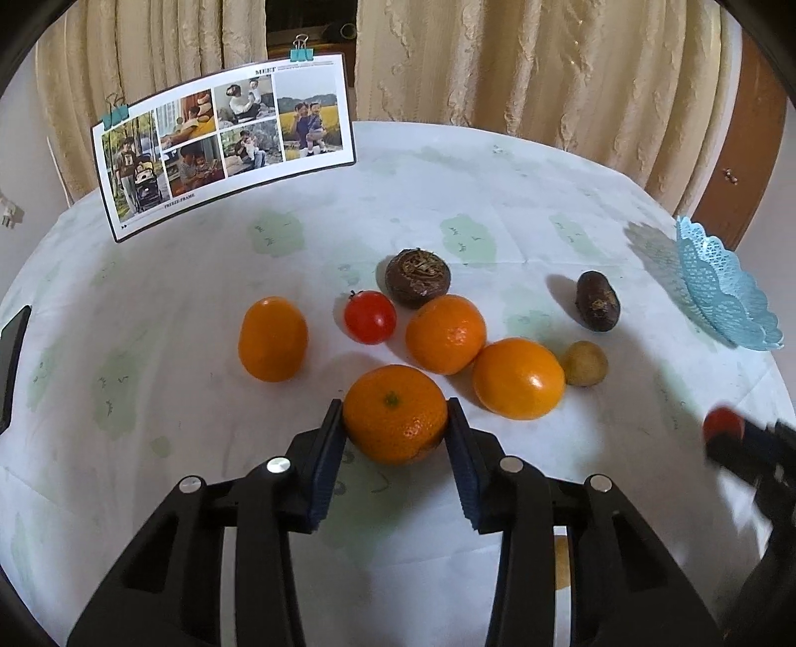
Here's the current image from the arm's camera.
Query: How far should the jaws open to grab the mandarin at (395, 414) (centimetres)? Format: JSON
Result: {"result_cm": 4}
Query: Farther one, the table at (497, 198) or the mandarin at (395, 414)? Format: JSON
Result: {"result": "table"}
